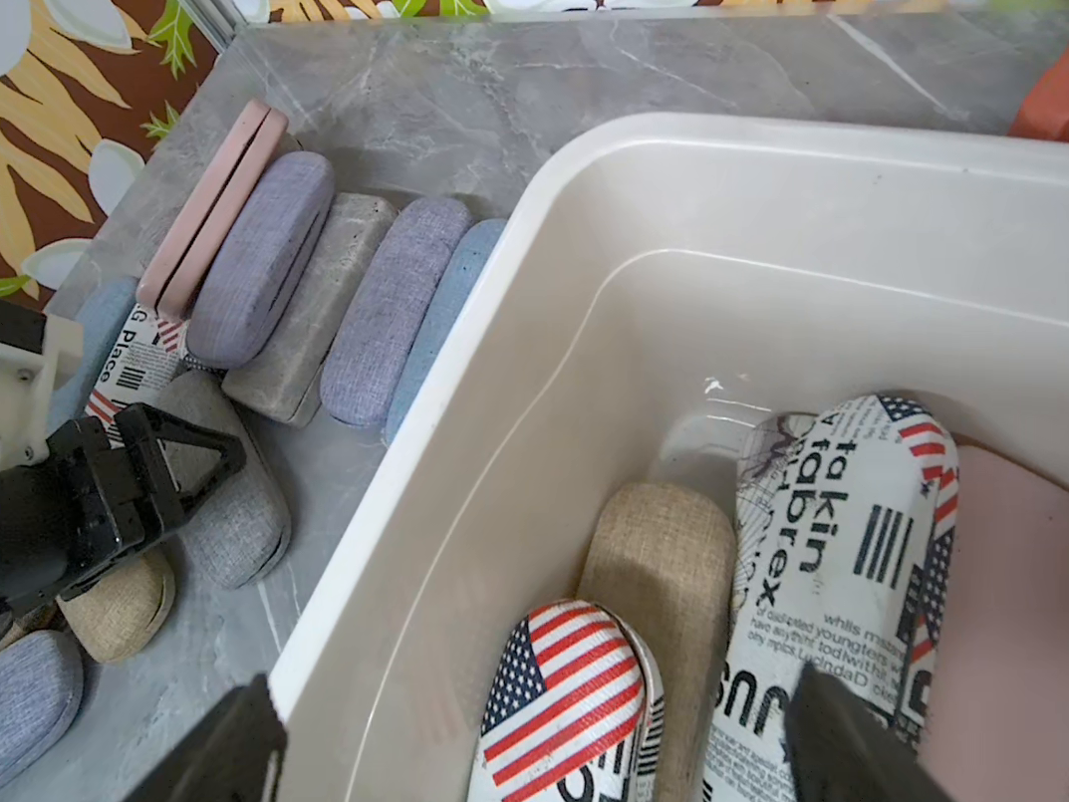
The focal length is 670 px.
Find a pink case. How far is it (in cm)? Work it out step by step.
Position in the image: (179, 236)
Edge pixels: (142, 304), (259, 100)
Apparent span = √((259 - 142)² + (304 - 100)²) = 235 px
Physical span ≈ 16.0 cm
Distance from the camera = focal length · physical span / apparent span = 670 · 16.0 / 235 = 45.6 cm
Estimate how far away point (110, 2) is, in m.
0.696
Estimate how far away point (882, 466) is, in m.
0.230
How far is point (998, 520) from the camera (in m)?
0.246
